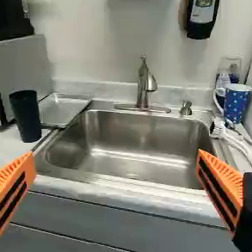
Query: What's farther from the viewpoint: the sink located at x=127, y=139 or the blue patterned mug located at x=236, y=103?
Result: the sink
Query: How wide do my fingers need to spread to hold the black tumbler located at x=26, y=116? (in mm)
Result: approx. 71 mm
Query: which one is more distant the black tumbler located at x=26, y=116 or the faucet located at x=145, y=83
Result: the faucet
